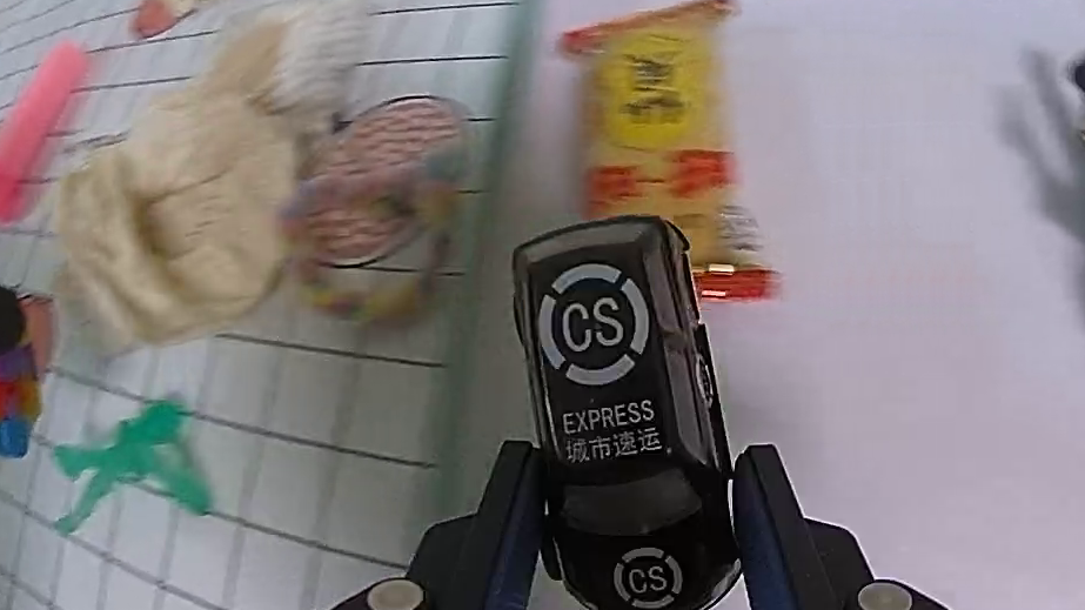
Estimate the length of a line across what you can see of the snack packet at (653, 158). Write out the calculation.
True span ~ 4.0 cm
Edges: (585, 168), (730, 148)
Apparent span = sqrt((730 - 585)**2 + (168 - 148)**2) = 146 px
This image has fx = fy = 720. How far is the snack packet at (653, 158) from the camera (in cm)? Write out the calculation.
Distance = focal length * true span / apparent span = 720 * 4.0 / 146 = 19.7 cm
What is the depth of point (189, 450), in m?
0.201
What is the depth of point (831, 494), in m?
0.170
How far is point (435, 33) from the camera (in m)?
0.267
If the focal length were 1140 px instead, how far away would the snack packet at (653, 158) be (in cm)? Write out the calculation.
Distance = focal length * true span / apparent span = 1140 * 4.0 / 146 = 31.2 cm
